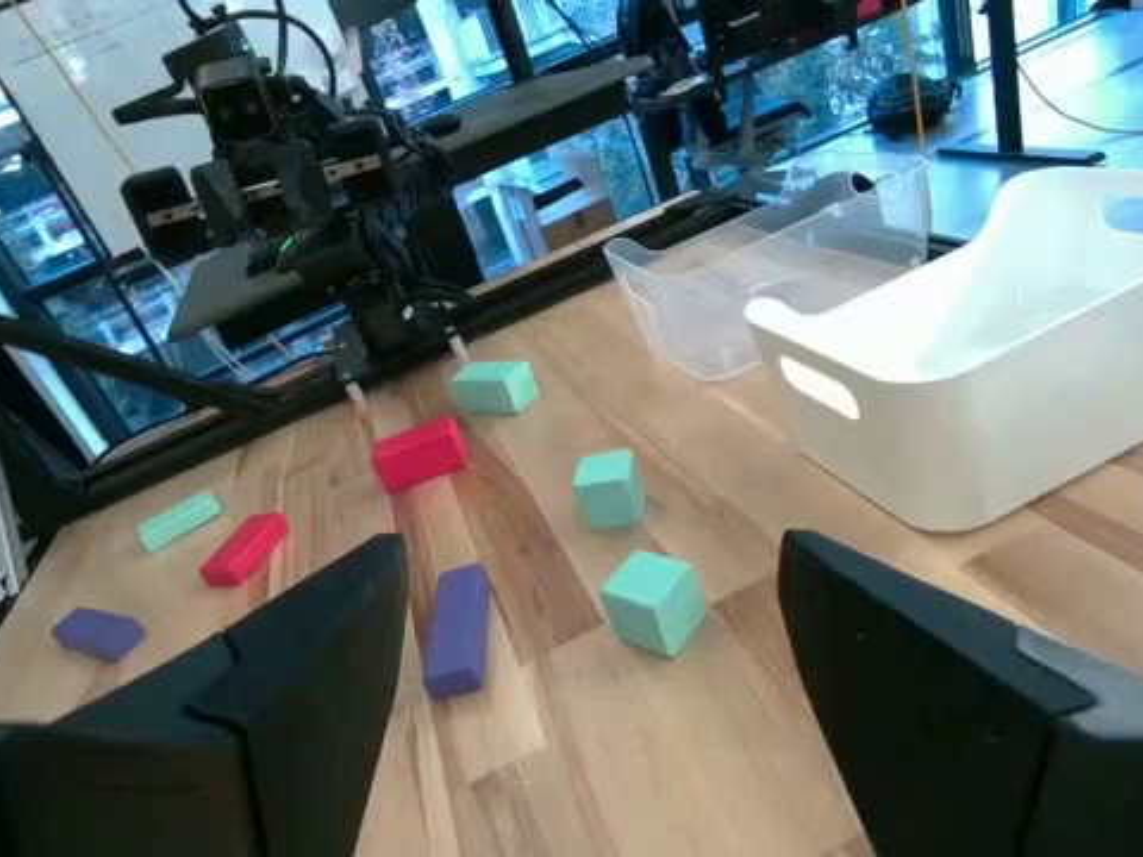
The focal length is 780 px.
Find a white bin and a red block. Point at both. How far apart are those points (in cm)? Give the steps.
White bin: pixel (994, 372), depth ≈ 28.2 cm
Red block: pixel (422, 453), depth ≈ 53.2 cm
Difference across the image ≈ 24.7 cm
Depth difference = 53.2 − 28.2 = 25.0 cm
Total distance = √(difference across the image² + depth difference²) = √(24.7² + 25.0²) = 35.1 cm
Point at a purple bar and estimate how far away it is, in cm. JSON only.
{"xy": [458, 627], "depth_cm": 36.8}
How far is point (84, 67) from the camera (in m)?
2.483
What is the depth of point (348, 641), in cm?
8.2
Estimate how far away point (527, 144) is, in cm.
110.0
